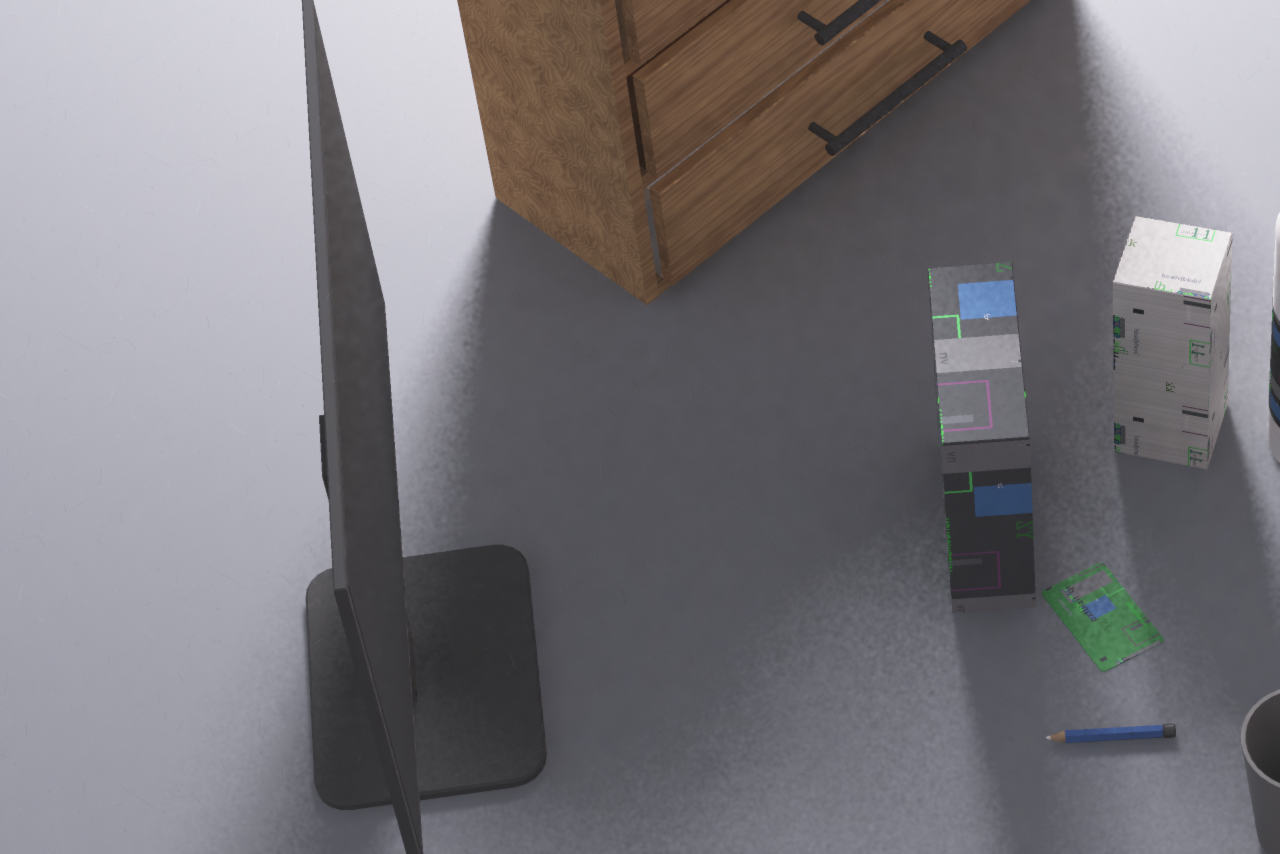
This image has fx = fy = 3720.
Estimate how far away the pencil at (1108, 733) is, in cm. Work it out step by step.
Actual size ≈ 9.1 cm
Endpoints: (1047, 736), (1175, 730)
Size in the image = sqrt((1175 - 1047)^2 + (736 - 730)^2) = 128 px
Depth = focal length * actual size / size in the image = 3720 * 9.1 / 128 = 264.5 cm
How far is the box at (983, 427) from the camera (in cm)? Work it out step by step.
Actual size ≈ 25.6 cm
Endpoints: (971, 265), (997, 609)
Size in the image = sqrt((997 - 971)^2 + (609 - 265)^2) = 345 px
Depth = focal length * actual size / size in the image = 3720 * 25.6 / 345 = 276.0 cm
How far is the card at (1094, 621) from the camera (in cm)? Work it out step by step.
Actual size ≈ 5.3 cm
Endpoints: (1075, 637), (1129, 595)
Size in the image = sqrt((1129 - 1075)^2 + (637 - 595)^2) = 68 px
Depth = focal length * actual size / size in the image = 3720 * 5.3 / 68 = 289.9 cm
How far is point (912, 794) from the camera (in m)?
2.65
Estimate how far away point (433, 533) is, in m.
2.85
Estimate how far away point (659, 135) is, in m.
2.84
